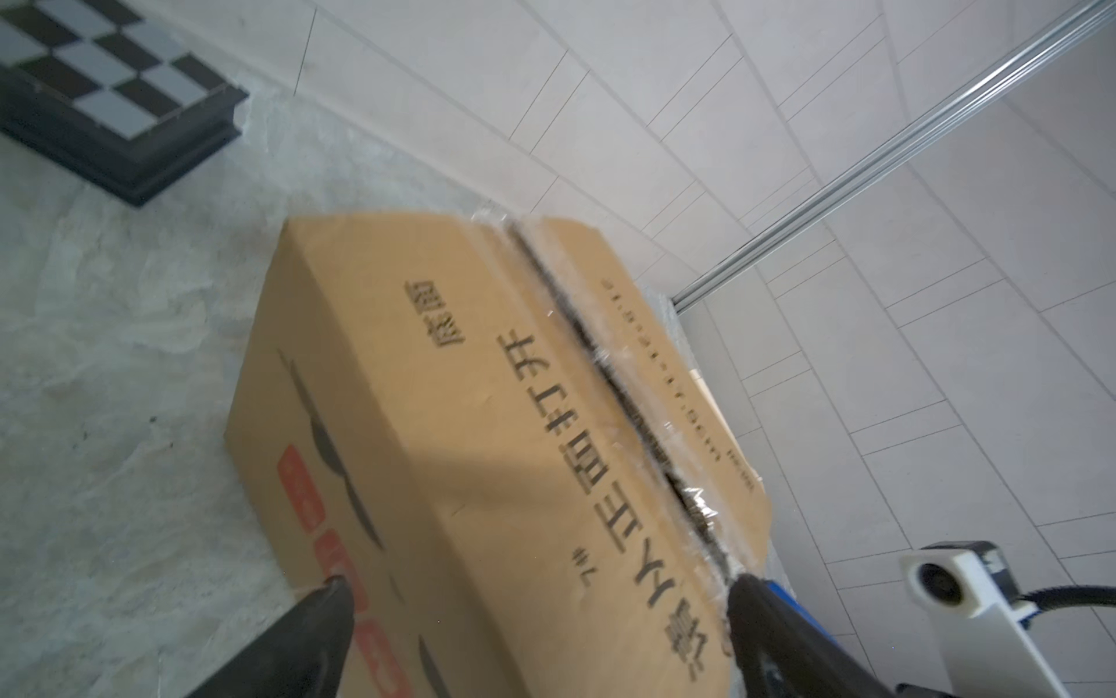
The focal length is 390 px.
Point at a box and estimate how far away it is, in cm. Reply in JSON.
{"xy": [451, 469], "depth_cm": 11.9}
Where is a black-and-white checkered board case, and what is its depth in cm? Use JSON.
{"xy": [110, 98], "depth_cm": 24.8}
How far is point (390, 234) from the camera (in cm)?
14.6
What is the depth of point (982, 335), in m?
0.576
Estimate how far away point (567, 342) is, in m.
0.184
